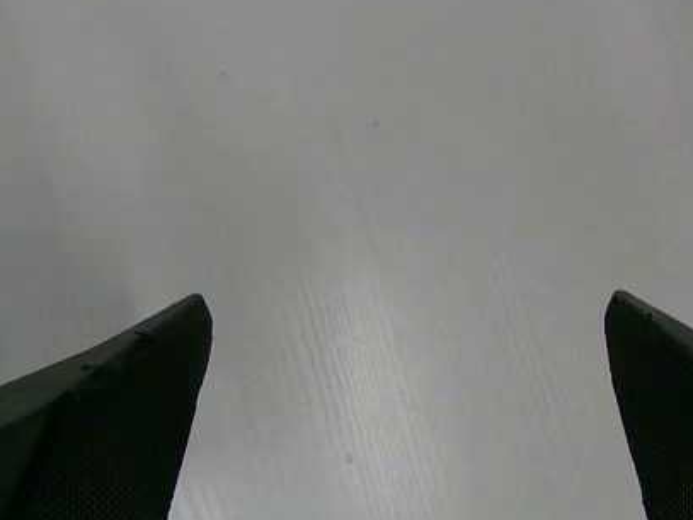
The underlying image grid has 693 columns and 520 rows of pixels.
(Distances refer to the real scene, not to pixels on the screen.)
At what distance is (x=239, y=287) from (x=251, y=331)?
0.059ft

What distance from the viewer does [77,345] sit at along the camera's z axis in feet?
0.80

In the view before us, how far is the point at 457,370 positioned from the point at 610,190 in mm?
136

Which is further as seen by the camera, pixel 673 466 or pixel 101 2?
pixel 101 2

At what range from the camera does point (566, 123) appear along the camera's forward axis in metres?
0.34

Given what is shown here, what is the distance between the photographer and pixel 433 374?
0.29 meters

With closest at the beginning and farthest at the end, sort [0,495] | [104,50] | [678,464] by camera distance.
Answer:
[0,495]
[678,464]
[104,50]

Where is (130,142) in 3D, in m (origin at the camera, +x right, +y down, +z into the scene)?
(-0.081, -0.045, 0.257)

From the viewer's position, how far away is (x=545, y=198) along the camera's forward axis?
0.33 metres

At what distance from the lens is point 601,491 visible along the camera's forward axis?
32.2 centimetres

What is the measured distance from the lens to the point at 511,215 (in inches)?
12.57

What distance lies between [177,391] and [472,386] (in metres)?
0.19

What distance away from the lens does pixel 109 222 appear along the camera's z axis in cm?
25.1

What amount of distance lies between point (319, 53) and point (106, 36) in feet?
0.28

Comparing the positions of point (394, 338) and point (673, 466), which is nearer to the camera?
point (673, 466)

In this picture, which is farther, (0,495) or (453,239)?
(453,239)

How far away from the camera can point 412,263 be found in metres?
0.30

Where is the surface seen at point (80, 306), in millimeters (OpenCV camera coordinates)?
(-93, 16, 244)

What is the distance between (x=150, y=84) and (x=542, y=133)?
0.623ft

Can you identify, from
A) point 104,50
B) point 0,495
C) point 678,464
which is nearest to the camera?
point 0,495

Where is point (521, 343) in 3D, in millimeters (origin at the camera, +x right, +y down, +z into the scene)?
(84, 39, 313)

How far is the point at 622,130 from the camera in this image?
35.5 cm

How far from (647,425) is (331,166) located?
0.19 meters
